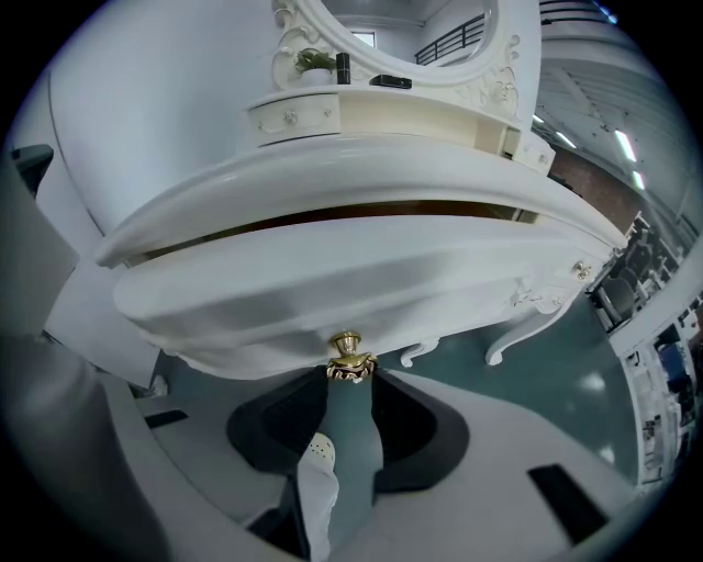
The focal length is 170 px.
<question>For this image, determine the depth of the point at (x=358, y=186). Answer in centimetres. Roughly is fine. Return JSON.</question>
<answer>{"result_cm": 9}</answer>
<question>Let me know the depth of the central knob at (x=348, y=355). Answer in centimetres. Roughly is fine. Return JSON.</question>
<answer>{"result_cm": 11}</answer>
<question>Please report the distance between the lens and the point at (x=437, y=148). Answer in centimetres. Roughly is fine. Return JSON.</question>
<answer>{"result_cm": 6}</answer>
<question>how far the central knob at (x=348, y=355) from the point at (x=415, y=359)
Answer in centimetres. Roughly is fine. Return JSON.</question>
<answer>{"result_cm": 74}</answer>
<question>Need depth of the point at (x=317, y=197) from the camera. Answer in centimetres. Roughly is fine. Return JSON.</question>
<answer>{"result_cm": 8}</answer>
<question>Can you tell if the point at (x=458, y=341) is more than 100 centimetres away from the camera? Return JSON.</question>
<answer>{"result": false}</answer>
